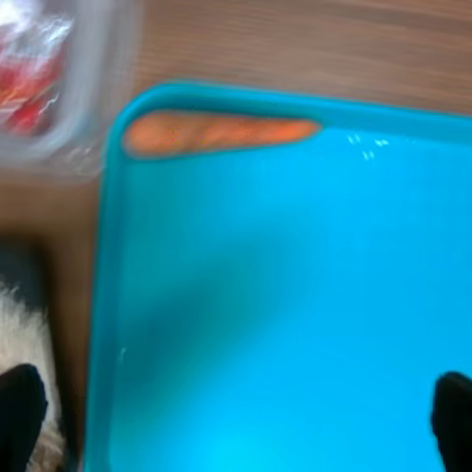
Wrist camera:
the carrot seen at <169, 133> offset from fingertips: 4.2 centimetres to the left, 1.6 centimetres up and 18.6 centimetres forward.
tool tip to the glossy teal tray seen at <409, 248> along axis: 20.1 centimetres.
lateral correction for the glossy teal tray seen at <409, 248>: Right.
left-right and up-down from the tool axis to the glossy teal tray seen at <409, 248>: 12.2 centimetres to the right and 6.9 centimetres down.
